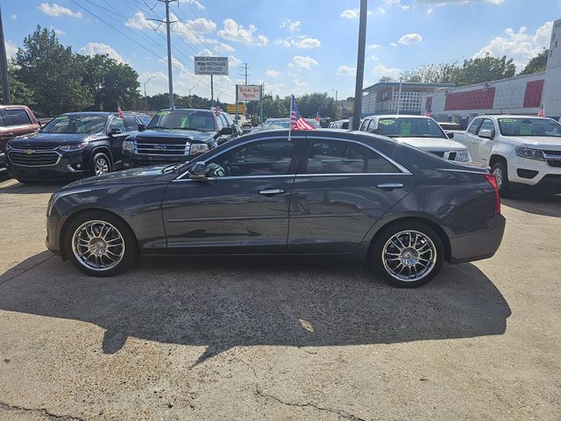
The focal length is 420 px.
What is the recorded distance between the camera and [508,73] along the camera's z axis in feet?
261

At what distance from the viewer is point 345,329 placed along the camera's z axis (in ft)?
11.5

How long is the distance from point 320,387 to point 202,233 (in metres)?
2.09

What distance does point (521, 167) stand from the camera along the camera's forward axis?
885 centimetres

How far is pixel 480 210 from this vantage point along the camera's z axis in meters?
4.26

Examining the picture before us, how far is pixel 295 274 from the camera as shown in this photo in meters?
4.63

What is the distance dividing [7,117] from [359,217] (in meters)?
10.9

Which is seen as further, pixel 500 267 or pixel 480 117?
pixel 480 117

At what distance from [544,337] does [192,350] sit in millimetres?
2851

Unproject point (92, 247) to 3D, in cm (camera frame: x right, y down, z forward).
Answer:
(-199, 39, 444)

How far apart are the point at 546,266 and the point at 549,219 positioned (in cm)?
288

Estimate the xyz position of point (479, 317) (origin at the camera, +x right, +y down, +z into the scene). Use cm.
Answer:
(178, 96, 377)

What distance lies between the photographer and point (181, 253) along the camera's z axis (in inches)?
172

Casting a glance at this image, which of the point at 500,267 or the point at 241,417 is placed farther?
the point at 500,267

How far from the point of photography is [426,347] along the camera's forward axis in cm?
327

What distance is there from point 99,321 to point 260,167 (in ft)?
6.87

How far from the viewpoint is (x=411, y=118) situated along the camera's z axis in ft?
33.8

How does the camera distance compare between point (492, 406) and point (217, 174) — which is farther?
point (217, 174)

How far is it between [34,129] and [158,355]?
11179 mm

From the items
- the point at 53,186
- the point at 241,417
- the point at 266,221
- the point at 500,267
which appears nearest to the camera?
the point at 241,417

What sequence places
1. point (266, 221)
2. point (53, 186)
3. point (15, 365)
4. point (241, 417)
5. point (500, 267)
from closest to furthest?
point (241, 417) < point (15, 365) < point (266, 221) < point (500, 267) < point (53, 186)

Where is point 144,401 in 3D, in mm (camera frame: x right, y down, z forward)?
(-854, 1194, 2633)

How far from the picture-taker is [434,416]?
2527 millimetres
